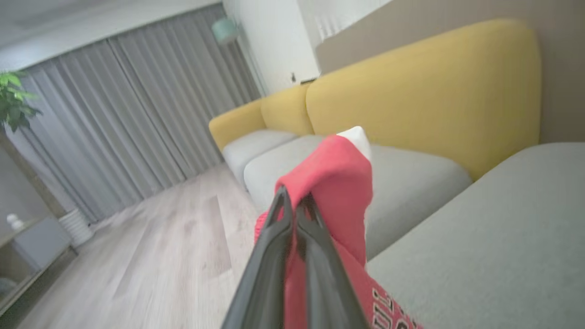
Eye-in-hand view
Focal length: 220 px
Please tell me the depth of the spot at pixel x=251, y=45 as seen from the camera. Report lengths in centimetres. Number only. 273.6
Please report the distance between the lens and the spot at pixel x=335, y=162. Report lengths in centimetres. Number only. 10.6
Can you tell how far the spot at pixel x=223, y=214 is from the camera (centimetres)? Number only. 171.6
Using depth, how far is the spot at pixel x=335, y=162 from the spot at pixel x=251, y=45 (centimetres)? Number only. 312.9
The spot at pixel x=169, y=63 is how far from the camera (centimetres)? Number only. 287.0
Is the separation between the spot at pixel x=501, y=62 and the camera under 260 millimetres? no
